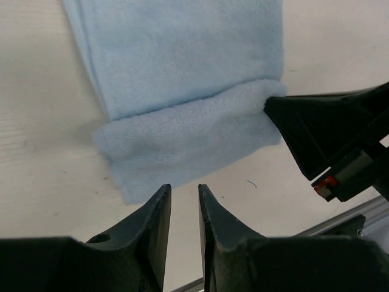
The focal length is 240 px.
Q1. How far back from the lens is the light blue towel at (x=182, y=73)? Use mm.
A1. 192 millimetres

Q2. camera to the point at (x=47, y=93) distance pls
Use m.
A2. 0.17 metres

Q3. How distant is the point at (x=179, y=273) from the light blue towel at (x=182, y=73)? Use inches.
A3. 10 inches

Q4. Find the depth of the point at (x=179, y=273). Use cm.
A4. 30 centimetres

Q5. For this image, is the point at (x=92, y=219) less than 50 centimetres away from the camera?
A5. yes

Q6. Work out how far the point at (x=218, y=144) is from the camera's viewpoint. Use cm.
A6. 21 centimetres

